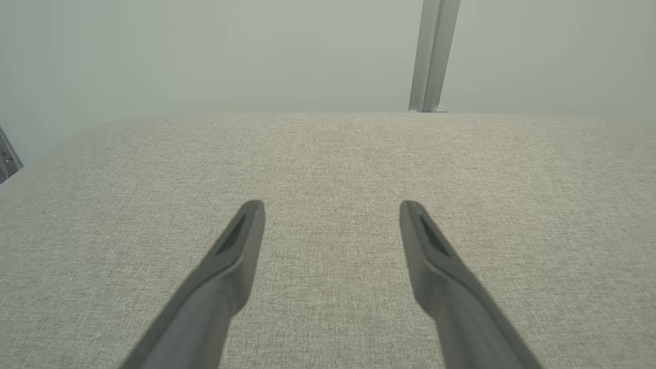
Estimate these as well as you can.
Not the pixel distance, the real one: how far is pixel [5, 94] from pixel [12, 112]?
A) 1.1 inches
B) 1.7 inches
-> B)
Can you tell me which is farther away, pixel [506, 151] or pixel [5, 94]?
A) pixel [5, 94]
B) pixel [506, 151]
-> A)
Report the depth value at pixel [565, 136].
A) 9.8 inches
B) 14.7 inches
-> B)
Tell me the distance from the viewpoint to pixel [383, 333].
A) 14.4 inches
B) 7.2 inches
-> B)
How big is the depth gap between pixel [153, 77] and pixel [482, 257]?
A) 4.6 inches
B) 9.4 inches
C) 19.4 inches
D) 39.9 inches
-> C)
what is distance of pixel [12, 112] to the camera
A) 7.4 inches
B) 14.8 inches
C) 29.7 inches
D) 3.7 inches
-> C)
